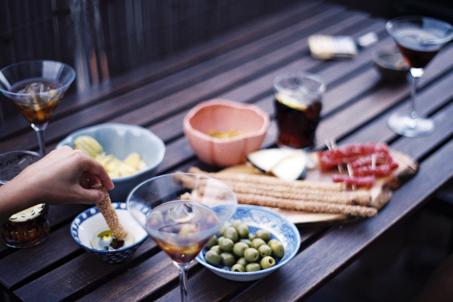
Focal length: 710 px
The breadth of the breadstick at pixel (295, 191) is about 16 millimeters.
Side to side, the width of the sesame coated breadstick at pixel (286, 201) is about 17 millimeters.
End to end, the breadstick at pixel (295, 191) spans about 234 millimeters.
The object referred to as the sesame coated breadstick at pixel (286, 201) is roughly 250 millimeters long.
Width-wise, the pink ceramic bowl at pixel (225, 123) comes in at 120 millimeters.
From the image, the width of the blue and white patterned bowl at pixel (254, 224) is estimated at 107 millimeters.
The sesame coated breadstick at pixel (286, 201) has a depth from the camera of 893 millimeters.
